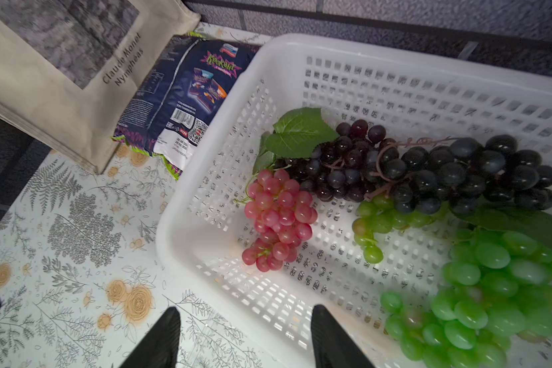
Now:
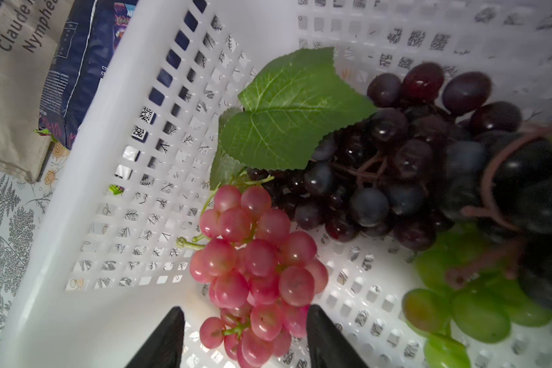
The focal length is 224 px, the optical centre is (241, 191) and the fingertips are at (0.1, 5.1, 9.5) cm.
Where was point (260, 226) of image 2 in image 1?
[284, 187]
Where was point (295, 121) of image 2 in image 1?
[303, 138]
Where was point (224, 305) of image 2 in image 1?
[268, 223]
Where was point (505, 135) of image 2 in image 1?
[384, 146]
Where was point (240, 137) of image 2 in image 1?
[275, 144]
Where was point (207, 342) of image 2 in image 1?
[247, 260]
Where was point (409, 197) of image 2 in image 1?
[353, 174]
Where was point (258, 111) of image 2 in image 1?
[284, 133]
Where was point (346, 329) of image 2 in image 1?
[326, 252]
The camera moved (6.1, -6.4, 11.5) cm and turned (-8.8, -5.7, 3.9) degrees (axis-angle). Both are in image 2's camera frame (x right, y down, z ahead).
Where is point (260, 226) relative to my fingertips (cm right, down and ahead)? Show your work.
In image 1: (284, 187)
Lens distortion: small
Corrected for the turn = (284, 187) rotated by (8.8, 5.7, -3.9) degrees = (307, 148)
Parallax in y = 148 - 226 = -78 px
Pixels from centre = 148 - 191 = -43 px
Depth = (focal length × move down - pixels from centre × move ahead) / parallax = (224 × (-6.4) - (-43) × 11.5) / (-78) = (-1433.6 - (-494.5)) / (-78) = -939.1 / (-78) = 12.0 cm
Right of the camera = (x - centre x) × depth / focal length = (260 - 241) × 12.0 / 224 = 1.0 cm
Down from the camera = (y - centre y) × depth / focal length = (226 - 191) × 12.0 / 224 = 1.9 cm
Offset = (right, down, depth) - fingertips = (1.0, 1.9, 12.0) - (0.1, 5.1, 9.5) = (0.9, -3.2, 2.5) cm
Between the fingers? no
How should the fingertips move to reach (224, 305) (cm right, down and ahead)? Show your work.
In image 1: (268, 223)
Lens distortion: small
Corrected for the turn = (268, 223) rotated by (8.8, 5.7, -3.9) degrees = (292, 186)
Parallax in y = 186 - 305 = -119 px
Pixels from centre = 186 - 191 = -5 px
Depth = (focal length × move down - pixels from centre × move ahead) / parallax = (224 × (-6.4) - (-5) × 11.5) / (-119) = (-1433.6 - (-57.5)) / (-119) = -1376.1 / (-119) = 11.6 cm
Right of the camera ≈ -0.9 cm
Down from the camera ≈ 5.5 cm
Offset = (right, down, depth) - fingertips = (-0.9, 5.5, 11.6) - (0.1, 5.1, 9.5) = (-1.0, 0.4, 2.1) cm
Between the fingers? no
